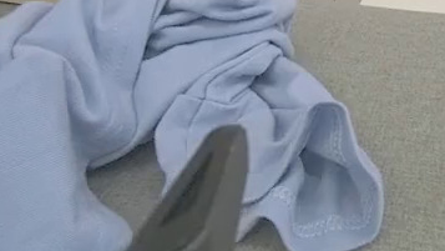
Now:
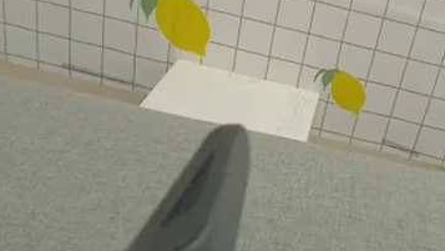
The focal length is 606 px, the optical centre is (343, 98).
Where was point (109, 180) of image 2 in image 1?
[372, 54]
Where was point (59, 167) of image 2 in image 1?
[333, 48]
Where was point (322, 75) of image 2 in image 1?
out of view
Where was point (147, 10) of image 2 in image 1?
out of view
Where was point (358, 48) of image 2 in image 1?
out of view
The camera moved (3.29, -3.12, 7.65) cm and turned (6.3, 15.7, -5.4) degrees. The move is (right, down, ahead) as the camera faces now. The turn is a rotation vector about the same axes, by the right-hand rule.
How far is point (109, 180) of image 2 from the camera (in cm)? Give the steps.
Same point in image 1: (372, 54)
Lens distortion: small
With the camera's turn undone = (372, 54) rotated by (-6.3, -15.7, 5.4) degrees = (205, 116)
Shift in x = 205 - 109 = 96 px
Pixels from centre = 205 - 343 = -138 px
Depth = (focal length * move right - pixels from centre * move ahead) / shift = (606 * 3.29 - (-138) * 7.65) / 96 = (1993.74 - (-1055.7)) / 96 = 3049.44 / 96 = 31.8 cm
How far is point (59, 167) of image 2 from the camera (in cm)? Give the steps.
Same point in image 1: (333, 48)
Lens distortion: small
With the camera's turn undone = (333, 48) rotated by (-6.3, -15.7, 5.4) degrees = (164, 106)
Shift in x = 164 - 59 = 105 px
Pixels from centre = 164 - 343 = -179 px
Depth = (focal length * move right - pixels from centre * move ahead) / shift = (606 * 3.29 - (-179) * 7.65) / 105 = (1993.74 - (-1369.35)) / 105 = 3363.09 / 105 = 32.0 cm
